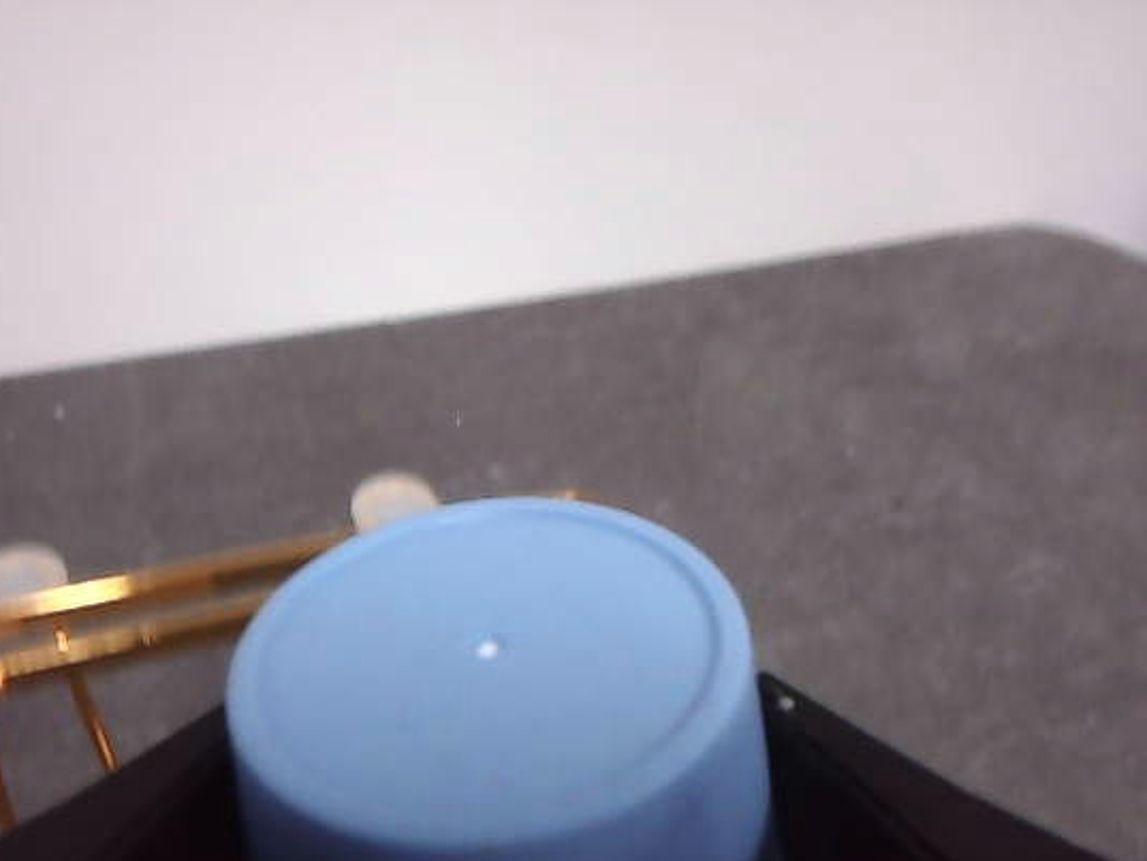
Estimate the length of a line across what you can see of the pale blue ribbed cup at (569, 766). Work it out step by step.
Physical size ≈ 5.3 cm
Endpoints: (241, 797), (762, 749)
Apparent size = √((762 − 241)² + (797 − 749)²) = 523 px
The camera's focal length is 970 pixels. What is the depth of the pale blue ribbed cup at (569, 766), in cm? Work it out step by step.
Distance from the camera = focal length × physical size ÷ apparent size = 970 × 5.3 ÷ 523 = 9.8 cm
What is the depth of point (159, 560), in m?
0.466
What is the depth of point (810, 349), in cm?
64.3
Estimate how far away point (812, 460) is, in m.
0.531
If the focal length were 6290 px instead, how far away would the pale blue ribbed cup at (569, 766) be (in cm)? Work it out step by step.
Distance from the camera = focal length × physical size ÷ apparent size = 6290 × 5.3 ÷ 523 = 63.7 cm
